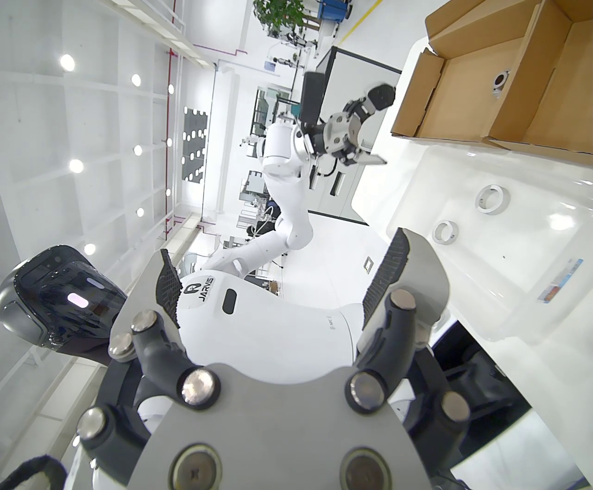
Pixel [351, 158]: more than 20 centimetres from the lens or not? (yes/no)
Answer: Yes.
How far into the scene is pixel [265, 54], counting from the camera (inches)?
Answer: About 193.8 inches from the camera.
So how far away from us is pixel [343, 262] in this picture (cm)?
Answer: Roughly 281.8 centimetres.
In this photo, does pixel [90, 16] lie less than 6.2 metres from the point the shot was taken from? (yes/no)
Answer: Yes.
